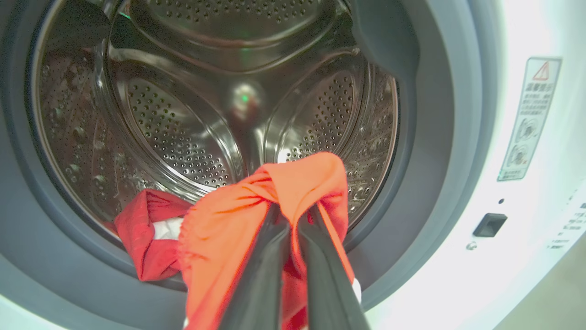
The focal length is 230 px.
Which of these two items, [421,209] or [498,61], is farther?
[421,209]

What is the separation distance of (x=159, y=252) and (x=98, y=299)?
56 millimetres

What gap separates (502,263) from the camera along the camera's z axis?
187 millimetres

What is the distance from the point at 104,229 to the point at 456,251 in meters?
0.325

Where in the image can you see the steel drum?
[174,138]

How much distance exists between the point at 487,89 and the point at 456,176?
57 mm

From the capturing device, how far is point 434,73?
0.416 ft

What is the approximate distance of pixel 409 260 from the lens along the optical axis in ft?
0.588

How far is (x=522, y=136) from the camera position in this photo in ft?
0.470

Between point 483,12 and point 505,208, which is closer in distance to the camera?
point 483,12

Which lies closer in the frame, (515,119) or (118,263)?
(515,119)

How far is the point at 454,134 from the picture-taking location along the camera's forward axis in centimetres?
13.4

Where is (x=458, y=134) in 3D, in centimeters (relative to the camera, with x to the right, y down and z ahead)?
(10.1, -1.6, 13.4)

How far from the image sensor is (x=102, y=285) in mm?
181

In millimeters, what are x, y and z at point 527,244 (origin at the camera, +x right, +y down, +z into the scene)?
(193, 69, 175)

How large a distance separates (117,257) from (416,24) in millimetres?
301

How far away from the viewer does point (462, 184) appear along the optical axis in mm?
150

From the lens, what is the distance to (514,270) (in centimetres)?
18.2
